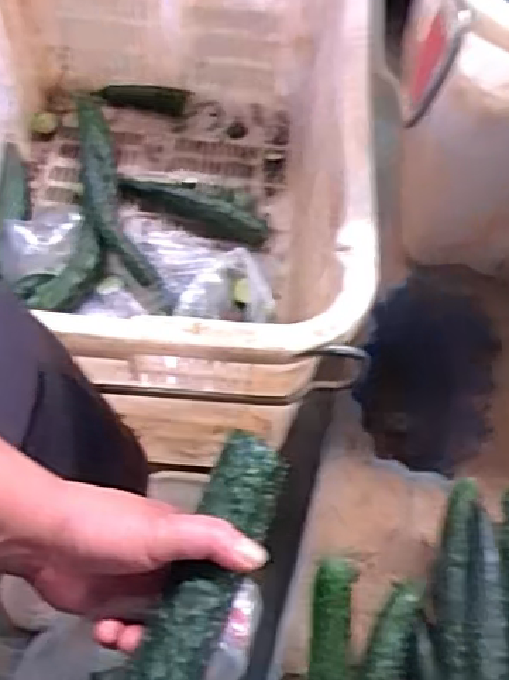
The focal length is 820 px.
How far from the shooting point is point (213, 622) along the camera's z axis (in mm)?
416

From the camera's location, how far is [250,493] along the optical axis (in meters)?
0.442

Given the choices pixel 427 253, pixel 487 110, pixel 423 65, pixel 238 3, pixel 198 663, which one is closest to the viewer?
pixel 198 663

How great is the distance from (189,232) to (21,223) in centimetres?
21.1

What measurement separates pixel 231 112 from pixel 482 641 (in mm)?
829

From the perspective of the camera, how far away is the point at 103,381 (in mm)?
697

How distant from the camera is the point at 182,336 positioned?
1.989 ft

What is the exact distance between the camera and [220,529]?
42.1 cm

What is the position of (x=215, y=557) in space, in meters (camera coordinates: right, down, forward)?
(-0.020, 0.108, 0.413)

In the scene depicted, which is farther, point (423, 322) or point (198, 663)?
point (423, 322)

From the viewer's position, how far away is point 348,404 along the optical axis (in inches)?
32.36

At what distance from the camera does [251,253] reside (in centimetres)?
104.7

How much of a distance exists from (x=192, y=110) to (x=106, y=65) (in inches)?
5.51

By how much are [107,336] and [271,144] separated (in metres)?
0.667

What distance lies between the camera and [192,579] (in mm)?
422

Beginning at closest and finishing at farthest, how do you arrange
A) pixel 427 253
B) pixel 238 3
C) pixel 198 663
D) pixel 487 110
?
pixel 198 663 → pixel 487 110 → pixel 427 253 → pixel 238 3

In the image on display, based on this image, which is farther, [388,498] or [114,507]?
[388,498]

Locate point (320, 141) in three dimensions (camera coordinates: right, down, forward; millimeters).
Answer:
(88, -265, 1086)

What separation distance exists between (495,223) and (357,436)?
25.2 centimetres

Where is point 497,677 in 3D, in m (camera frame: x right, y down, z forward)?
(0.178, 0.248, 0.616)

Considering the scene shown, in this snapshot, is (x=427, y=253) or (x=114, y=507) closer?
(x=114, y=507)

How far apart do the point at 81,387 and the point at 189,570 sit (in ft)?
0.772

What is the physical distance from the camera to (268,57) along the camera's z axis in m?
1.146
